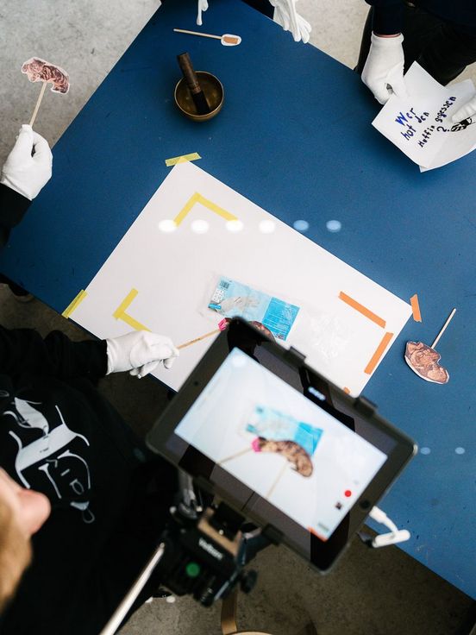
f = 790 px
Measured along its longest side, the yellow masking tape near (205, 204) is about 12 centimetres.
Width-wise, the brass singing bowl near (209, 92) comes in at 11 centimetres.
Physically, the orange masking tape near (362, 309) is about 12 centimetres in length.
Edge to edge, the white glove near (140, 353) spans 9 centimetres.
